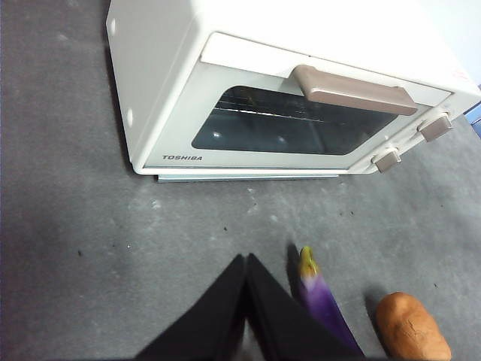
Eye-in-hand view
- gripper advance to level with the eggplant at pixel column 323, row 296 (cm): 20
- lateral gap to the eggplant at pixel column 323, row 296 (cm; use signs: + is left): -8
